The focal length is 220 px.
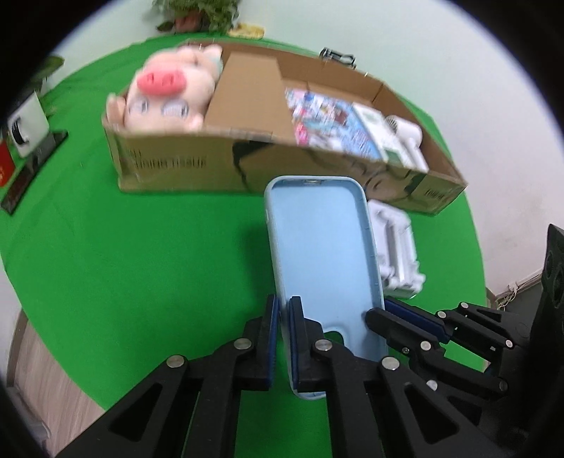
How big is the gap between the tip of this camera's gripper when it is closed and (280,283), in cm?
1.2

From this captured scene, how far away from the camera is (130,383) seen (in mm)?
107

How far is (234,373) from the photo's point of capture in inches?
2.56

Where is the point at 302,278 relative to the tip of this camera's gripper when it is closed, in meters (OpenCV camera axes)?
(0.012, -0.012, 0.013)

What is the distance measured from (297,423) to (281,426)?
1.3 centimetres

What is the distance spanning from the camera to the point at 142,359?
120mm

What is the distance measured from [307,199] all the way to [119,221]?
0.172 metres

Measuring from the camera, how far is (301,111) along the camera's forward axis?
9.34 inches

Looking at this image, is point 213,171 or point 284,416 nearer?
point 284,416

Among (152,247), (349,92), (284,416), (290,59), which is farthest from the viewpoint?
(349,92)

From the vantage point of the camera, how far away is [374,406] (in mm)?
61

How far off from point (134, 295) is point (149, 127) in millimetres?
142

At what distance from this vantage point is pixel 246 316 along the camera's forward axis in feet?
0.513

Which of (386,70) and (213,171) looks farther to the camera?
(386,70)

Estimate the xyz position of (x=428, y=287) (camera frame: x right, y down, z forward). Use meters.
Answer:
(0.171, 0.050, 0.214)

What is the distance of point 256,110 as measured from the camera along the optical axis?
179 millimetres

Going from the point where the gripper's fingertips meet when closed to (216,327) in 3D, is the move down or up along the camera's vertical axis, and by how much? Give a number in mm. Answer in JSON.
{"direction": "down", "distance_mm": 26}

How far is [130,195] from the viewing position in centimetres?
17.4

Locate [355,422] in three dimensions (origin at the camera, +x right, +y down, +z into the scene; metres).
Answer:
(0.019, 0.048, 0.041)

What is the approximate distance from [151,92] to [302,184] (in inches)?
5.98

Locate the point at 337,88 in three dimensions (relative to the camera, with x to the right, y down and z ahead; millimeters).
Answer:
(119, -349, 384)

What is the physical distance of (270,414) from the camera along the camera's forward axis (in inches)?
4.93

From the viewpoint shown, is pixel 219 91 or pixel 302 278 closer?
pixel 302 278

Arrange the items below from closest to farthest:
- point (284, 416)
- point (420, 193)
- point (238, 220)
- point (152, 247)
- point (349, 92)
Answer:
point (284, 416)
point (152, 247)
point (238, 220)
point (420, 193)
point (349, 92)

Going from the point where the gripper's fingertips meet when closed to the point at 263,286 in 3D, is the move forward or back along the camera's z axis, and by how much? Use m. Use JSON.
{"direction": "forward", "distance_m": 0.039}

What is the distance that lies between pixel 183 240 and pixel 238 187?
0.071 m

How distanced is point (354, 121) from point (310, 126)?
0.083 metres
